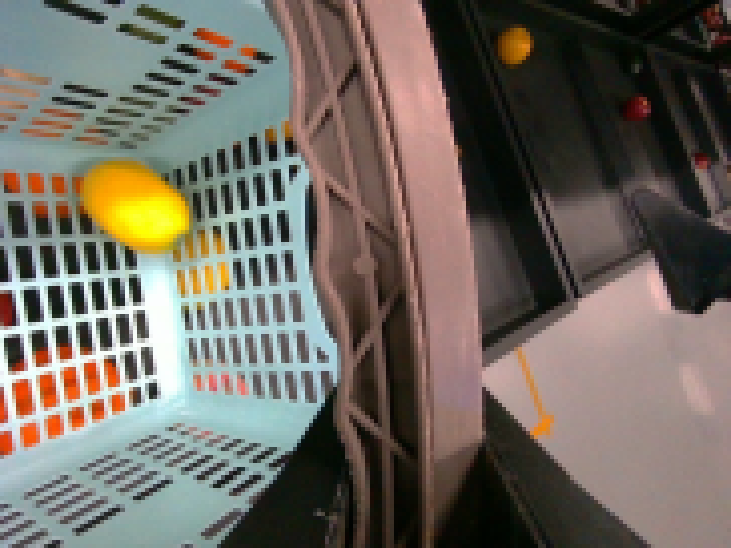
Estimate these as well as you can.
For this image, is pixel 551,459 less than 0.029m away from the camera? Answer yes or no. no
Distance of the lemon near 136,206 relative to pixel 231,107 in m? 0.088m
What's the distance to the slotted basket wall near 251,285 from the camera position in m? 0.309m
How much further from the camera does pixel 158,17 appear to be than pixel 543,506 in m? 0.138m
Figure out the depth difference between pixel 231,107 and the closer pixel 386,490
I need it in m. 0.215m
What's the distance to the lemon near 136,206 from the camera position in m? 0.292m
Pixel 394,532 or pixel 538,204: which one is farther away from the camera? pixel 538,204
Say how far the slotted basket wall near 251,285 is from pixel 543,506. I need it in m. 0.269m
